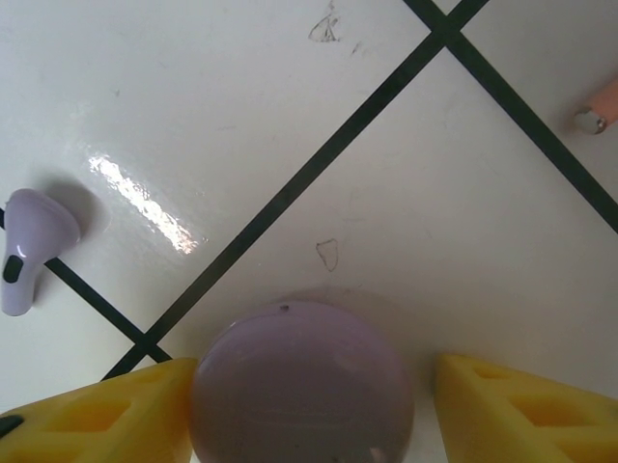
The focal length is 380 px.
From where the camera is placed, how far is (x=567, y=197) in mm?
81

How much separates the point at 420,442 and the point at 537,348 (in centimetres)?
3.7

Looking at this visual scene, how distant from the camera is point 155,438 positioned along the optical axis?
6.9 cm

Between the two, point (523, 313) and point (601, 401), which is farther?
point (523, 313)

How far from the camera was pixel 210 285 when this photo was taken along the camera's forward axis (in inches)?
3.61

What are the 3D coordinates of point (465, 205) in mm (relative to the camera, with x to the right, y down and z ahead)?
(34, -6, 83)

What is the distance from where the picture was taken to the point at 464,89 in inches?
3.07

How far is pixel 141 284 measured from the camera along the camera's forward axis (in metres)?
0.093

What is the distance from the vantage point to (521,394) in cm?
7.0

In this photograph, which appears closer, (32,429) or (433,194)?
(32,429)

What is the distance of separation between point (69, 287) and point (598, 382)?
5.16 inches

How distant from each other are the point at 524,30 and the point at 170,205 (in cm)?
8.3

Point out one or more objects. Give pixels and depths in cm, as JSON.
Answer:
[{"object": "lilac case", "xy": [301, 394], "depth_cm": 7.6}, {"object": "pinkish bud", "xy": [597, 114], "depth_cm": 7.4}, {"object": "tiled table", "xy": [241, 116], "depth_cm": 8.2}, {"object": "lilac earbud", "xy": [27, 246], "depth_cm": 8.2}]

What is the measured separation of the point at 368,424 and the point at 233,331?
34 mm

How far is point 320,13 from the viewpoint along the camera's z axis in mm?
77

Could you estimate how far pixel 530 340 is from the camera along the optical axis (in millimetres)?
89

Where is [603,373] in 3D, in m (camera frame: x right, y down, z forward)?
(0.070, 0.033, 0.090)
